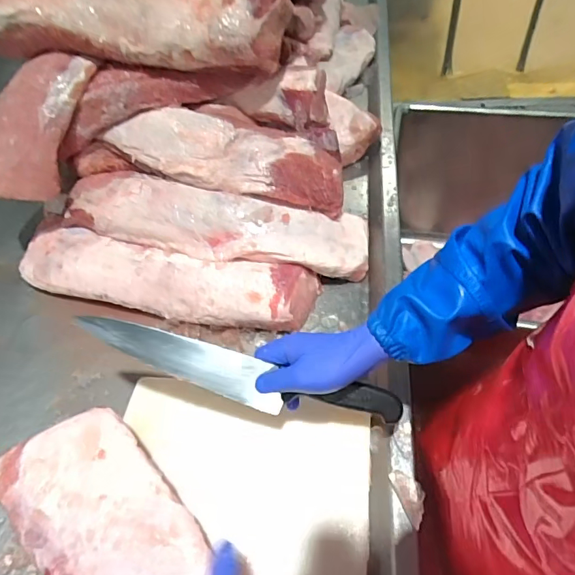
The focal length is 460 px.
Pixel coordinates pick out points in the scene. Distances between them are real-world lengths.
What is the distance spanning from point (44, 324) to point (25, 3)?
45.7 cm

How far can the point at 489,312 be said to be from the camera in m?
0.424

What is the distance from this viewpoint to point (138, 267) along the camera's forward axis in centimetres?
68.8

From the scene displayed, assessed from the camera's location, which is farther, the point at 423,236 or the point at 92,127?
the point at 423,236

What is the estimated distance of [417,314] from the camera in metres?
0.437

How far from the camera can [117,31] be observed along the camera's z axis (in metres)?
0.646

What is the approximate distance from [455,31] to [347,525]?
208.4cm

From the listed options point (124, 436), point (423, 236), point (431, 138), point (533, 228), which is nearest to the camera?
point (533, 228)

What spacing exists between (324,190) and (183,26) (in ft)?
1.007

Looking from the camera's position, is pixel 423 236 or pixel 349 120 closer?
pixel 349 120

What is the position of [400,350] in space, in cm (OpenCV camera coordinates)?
(11.0, 6.0, 44.9)

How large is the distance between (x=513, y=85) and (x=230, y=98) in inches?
81.35

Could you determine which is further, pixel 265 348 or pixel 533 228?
pixel 265 348

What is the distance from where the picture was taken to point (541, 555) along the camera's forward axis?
264 millimetres

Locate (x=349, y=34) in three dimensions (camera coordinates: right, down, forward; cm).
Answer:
(14.9, -60.9, 106.8)

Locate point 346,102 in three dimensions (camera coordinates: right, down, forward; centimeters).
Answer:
(10.9, -34.2, 82.9)

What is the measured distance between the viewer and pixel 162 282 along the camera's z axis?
672mm

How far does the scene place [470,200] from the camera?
1.390 meters

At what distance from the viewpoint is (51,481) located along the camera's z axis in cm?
48.5

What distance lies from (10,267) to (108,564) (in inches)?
21.18

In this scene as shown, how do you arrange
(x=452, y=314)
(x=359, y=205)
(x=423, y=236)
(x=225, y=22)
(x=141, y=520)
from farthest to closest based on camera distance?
(x=423, y=236) → (x=359, y=205) → (x=225, y=22) → (x=141, y=520) → (x=452, y=314)

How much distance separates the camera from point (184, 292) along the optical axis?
25.98 inches

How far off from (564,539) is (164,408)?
18.05 inches
